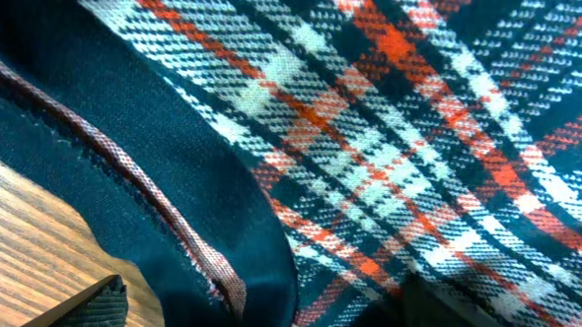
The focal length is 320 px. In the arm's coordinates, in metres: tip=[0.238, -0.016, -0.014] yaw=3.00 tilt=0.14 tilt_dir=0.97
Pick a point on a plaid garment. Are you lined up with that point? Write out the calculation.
Plaid garment: pixel (390, 104)
Where the gripper would land: (263, 291)
Gap right in the picture ≈ 0.026 m
Gap up in the picture ≈ 0.057 m
Picture right, in the arm's axes = (cos(yaw), sin(yaw)) = (cos(3.00), sin(3.00)) = (-0.990, 0.141)
Picture up, in the arm's axes = (-sin(yaw), cos(yaw)) = (-0.141, -0.990)
Move = gap right * picture right + gap up * picture up = 0.026 * (-0.990, 0.141) + 0.057 * (-0.141, -0.990) = (-0.034, -0.053) m
Target = tip + move = (0.238, -0.016) + (-0.034, -0.053) = (0.204, -0.069) m
Length of the move = sqrt((-0.034)^2 + (-0.053)^2) = 0.063 m
Lined up (within 0.02 m)? 0.063 >= 0.02, so no
